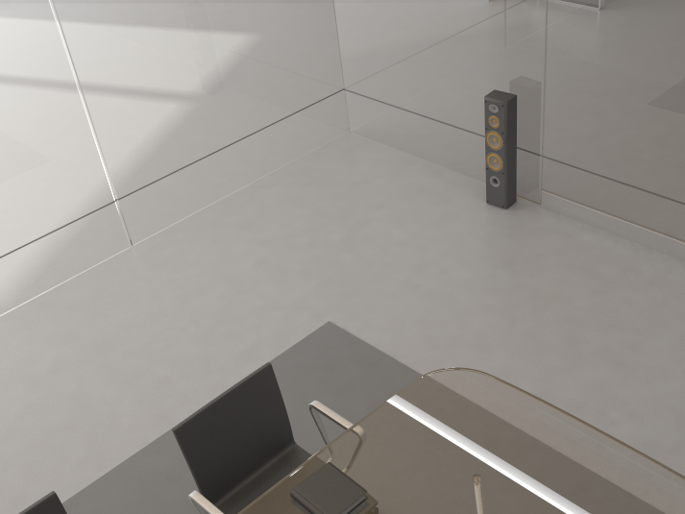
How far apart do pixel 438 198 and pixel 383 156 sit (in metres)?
0.71

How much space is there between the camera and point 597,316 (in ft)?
13.9

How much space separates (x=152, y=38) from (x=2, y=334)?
1.84m

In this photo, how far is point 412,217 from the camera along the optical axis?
5223mm

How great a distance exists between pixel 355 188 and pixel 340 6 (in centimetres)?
121

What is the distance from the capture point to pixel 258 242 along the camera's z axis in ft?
17.0

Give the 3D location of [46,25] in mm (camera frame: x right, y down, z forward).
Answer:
(-1503, -1176, 4499)

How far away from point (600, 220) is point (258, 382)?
2635 millimetres

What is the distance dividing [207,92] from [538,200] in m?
2.13

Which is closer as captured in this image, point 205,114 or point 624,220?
point 624,220

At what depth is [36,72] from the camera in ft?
14.9

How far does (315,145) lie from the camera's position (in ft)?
20.0

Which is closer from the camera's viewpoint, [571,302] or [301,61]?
[571,302]

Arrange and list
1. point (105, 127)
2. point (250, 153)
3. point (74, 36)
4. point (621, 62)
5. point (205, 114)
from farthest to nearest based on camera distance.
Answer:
point (250, 153) → point (205, 114) → point (105, 127) → point (74, 36) → point (621, 62)

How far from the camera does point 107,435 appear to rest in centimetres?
398

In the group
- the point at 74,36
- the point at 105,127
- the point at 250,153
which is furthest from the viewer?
the point at 250,153

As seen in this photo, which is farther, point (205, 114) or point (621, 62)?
point (205, 114)

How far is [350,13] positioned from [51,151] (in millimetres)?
2124

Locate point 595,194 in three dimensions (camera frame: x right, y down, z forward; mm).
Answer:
(1438, -356, 4800)

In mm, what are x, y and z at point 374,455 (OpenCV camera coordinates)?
(102, 641, 2719)

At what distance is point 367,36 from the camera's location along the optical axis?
564 cm

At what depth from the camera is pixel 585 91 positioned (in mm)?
4529

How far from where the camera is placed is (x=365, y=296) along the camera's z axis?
4.62 m
